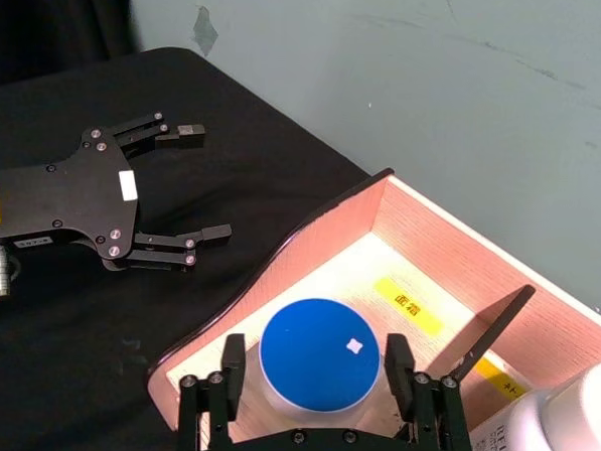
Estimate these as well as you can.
**What depth would a depth sensor at the camera report for point [408, 121]?**
414 mm.

**What depth would a depth sensor at the camera report for the yellow label located at [410, 305]?**
259 mm.

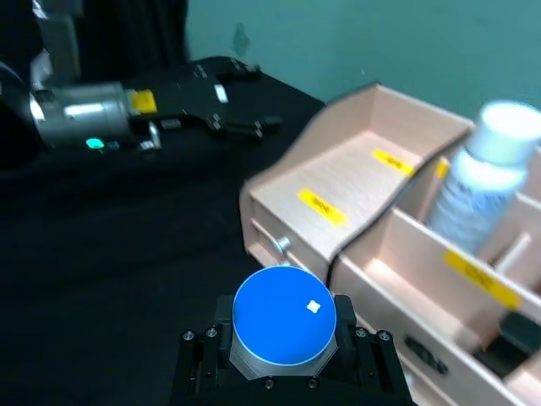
**What depth would a depth sensor at the camera report for point [46, 335]?**
296 mm.

**What depth would a depth sensor at the camera report for the jar located at [285, 317]?**
152 mm.

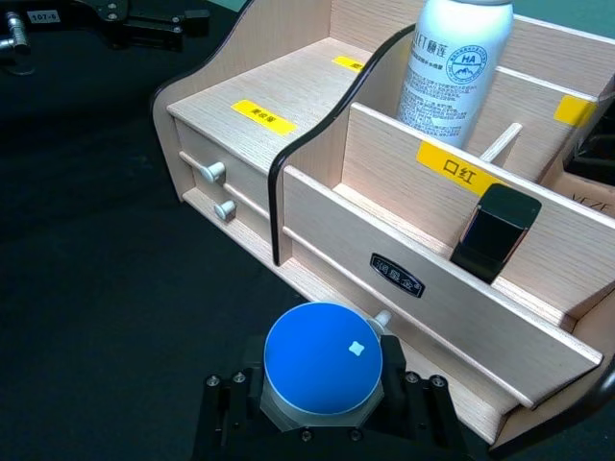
**What depth would a depth sensor at the camera report for the black lipstick-like tube located at [497, 233]?**
140 mm.

**What depth would a depth sensor at the camera report for the small blue-lidded jar located at [324, 358]?**
162 mm.

